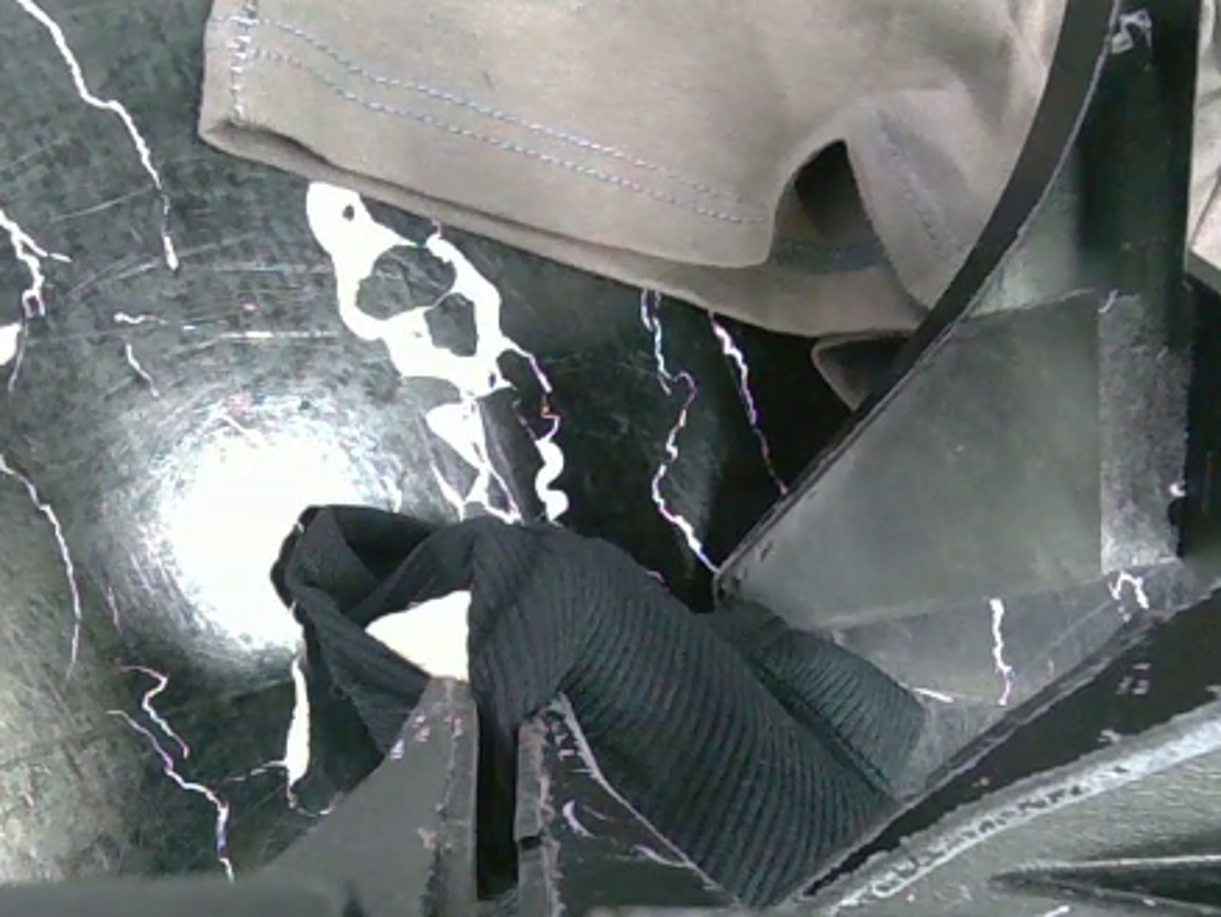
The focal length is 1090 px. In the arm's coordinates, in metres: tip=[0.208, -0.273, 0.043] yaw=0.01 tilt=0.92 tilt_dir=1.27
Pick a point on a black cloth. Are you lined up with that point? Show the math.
Black cloth: pixel (756, 742)
Where the gripper would land, going straight down: (508, 719)
Error right in the image ≈ 0.033 m
Error up in the image ≈ -0.002 m
Image right, in the arm's axes = (cos(yaw), sin(yaw)) = (cos(0.01), sin(0.01)) = (1.000, 0.010)
Image up, in the arm's axes = (-sin(yaw), cos(yaw)) = (-0.010, 1.000)
Move = error right × image right + error up × image up = 0.033 × (1.000, 0.010) + (-0.002) × (-0.010, 1.000) = (0.033, -0.002) m
Target = tip + move = (0.208, -0.273) + (0.033, -0.002) = (0.241, -0.275) m
Length of the move = √(0.033² + (-0.002)²) = 0.033 m
Lined up (within 0.02 m)? 0.033 ≥ 0.02, so no
